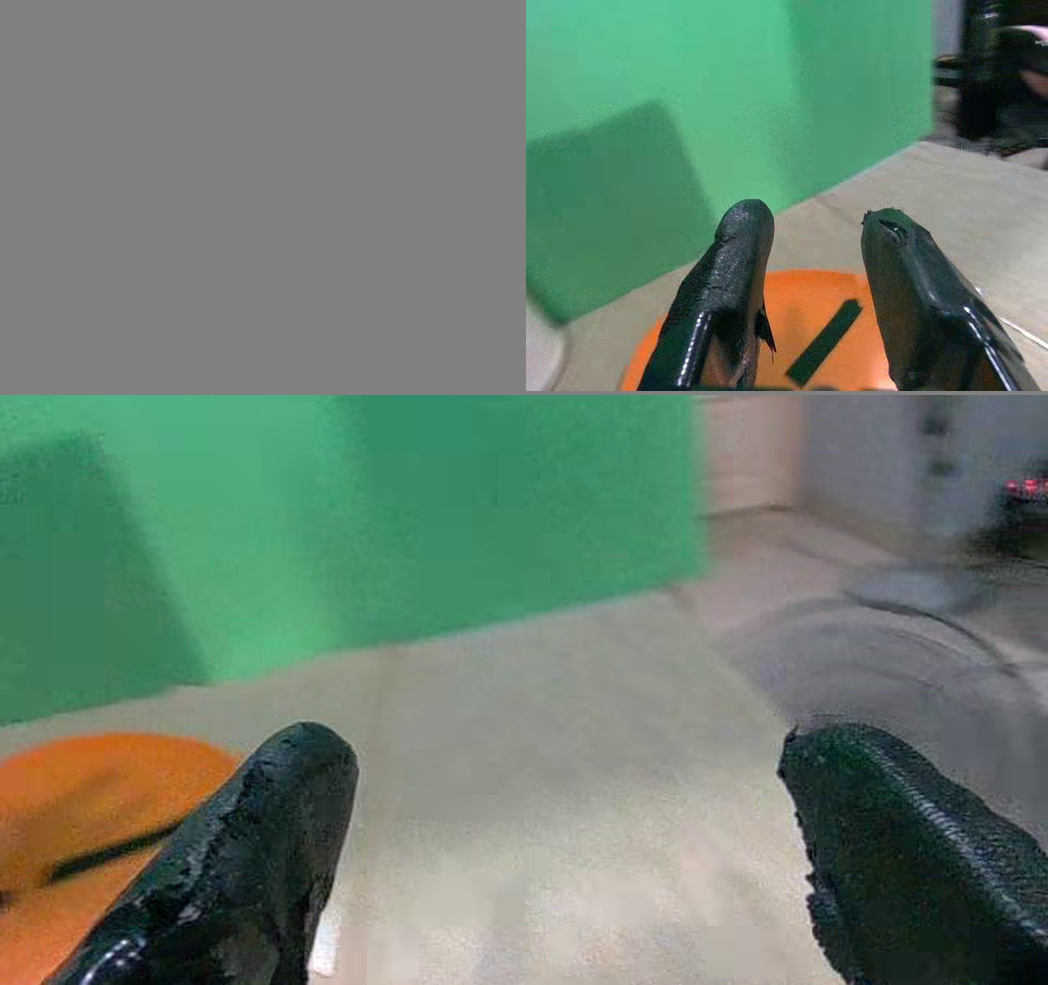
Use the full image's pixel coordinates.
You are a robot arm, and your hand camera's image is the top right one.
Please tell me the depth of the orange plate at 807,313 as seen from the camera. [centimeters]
It's about 29.5 cm away.
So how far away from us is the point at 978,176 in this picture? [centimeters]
Its depth is about 42.9 cm.
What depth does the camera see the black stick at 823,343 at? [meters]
The camera is 0.268 m from the black stick at 823,343.
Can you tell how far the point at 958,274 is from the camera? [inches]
Close to 2.7 in.
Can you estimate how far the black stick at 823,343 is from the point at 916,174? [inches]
They're about 11.5 in apart.
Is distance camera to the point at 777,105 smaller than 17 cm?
no
